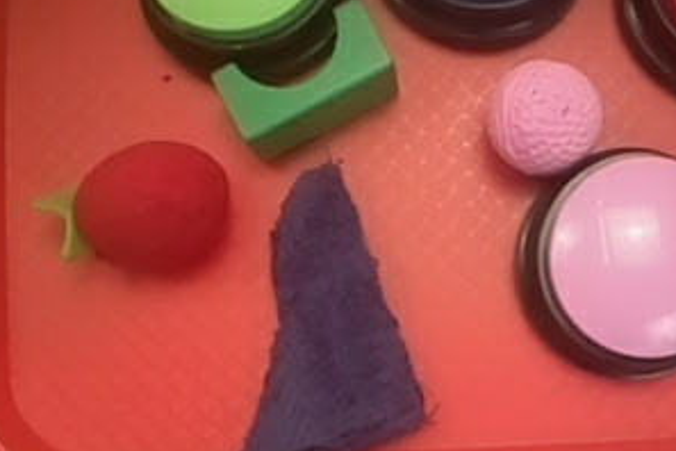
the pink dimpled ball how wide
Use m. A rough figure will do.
Looks like 0.04 m.
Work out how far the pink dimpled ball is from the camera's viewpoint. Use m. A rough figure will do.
I'd estimate 0.26 m.
